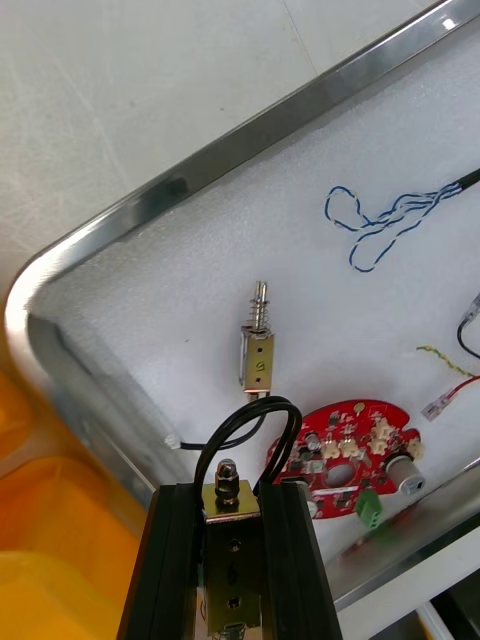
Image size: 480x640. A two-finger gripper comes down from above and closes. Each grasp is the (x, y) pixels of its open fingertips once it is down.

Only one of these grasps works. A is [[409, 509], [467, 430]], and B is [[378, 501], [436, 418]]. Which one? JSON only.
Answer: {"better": "B", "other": "misses"}

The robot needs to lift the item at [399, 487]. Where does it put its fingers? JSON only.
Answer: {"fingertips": [[398, 422], [398, 503]]}

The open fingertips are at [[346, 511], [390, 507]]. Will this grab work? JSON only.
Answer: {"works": true}

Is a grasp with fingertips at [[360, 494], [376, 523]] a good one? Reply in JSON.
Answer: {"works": false, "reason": "slips"}

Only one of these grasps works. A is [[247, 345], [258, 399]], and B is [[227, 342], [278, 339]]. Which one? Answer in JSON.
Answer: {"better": "B", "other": "finger_hits_object"}

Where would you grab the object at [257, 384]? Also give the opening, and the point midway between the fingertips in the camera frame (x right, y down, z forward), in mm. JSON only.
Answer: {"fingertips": [[218, 343], [287, 342]], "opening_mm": 35, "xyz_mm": [12, 16, 197]}

